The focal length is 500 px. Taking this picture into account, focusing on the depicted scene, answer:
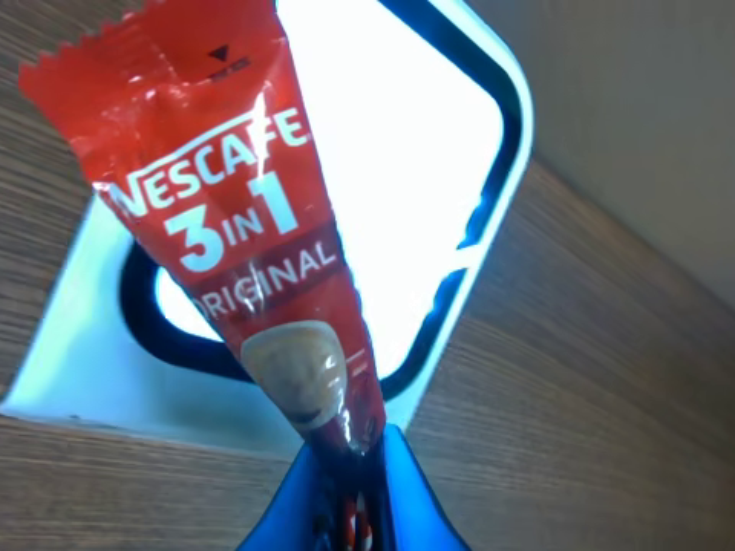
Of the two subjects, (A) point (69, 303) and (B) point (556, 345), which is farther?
(B) point (556, 345)

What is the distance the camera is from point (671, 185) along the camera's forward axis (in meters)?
0.287

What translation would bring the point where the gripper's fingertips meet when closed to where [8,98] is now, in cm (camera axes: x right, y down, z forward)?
(-9.7, -8.3, 4.0)

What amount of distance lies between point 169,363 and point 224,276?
0.283 ft

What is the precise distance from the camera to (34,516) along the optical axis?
0.132 metres

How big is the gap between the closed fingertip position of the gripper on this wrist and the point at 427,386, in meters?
0.132

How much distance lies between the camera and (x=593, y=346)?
30.9 cm

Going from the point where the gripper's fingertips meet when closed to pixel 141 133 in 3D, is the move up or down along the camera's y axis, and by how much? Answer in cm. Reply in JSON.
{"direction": "up", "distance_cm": 5.3}

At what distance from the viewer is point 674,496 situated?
1.197ft

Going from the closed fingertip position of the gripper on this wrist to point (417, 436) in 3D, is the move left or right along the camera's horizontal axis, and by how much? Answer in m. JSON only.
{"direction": "right", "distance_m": 0.024}

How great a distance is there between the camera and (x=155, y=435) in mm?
149

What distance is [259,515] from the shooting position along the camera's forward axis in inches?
6.74

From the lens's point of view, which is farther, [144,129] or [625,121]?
[625,121]

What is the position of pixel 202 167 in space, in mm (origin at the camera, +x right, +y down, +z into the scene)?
(-22, -15, 67)

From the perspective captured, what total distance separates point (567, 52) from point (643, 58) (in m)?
0.030

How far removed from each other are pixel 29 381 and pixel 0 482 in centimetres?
2.8

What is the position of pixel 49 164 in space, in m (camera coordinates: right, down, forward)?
(-0.091, -0.032, 0.140)

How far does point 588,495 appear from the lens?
0.295 metres

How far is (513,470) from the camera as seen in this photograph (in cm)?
25.5

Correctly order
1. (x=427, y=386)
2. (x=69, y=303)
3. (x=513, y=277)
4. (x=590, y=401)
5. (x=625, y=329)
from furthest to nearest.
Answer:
1. (x=625, y=329)
2. (x=590, y=401)
3. (x=513, y=277)
4. (x=427, y=386)
5. (x=69, y=303)

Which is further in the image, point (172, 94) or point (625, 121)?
point (625, 121)

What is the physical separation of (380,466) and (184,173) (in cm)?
5.4

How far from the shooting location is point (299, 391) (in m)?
0.074

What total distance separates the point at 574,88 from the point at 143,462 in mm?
229

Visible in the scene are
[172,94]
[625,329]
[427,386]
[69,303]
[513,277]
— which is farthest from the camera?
[625,329]

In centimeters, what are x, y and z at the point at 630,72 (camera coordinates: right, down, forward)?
(11.1, -8.6, 20.9)

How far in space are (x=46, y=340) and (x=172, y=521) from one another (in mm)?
69
